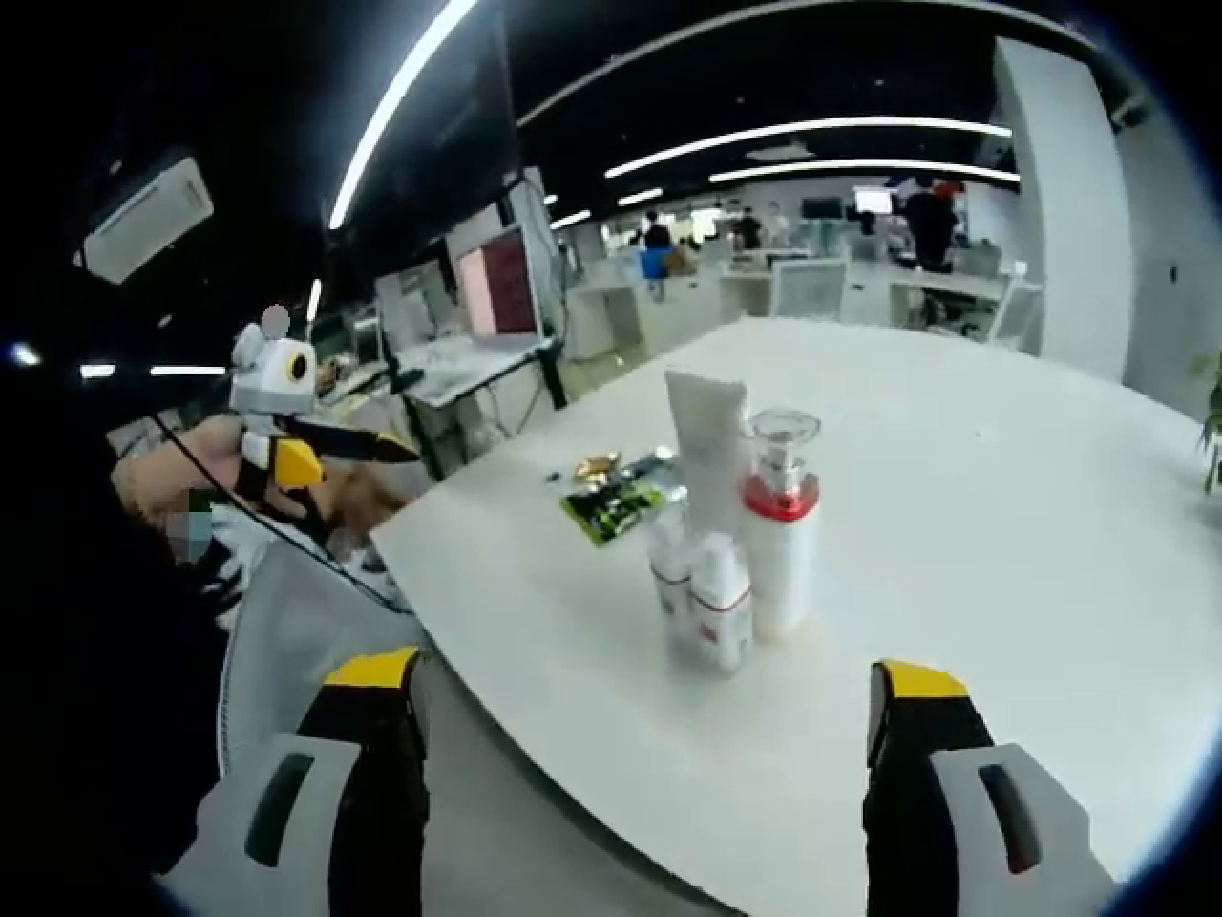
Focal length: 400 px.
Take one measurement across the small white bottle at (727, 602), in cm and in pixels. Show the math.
True size ≈ 3.5 cm
Edges: (691, 604), (751, 602)
Apparent size = √((751 - 691)² + (604 - 602)²) = 60 px
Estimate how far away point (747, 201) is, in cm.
441.7
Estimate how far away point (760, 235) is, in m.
4.617
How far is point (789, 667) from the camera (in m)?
0.247
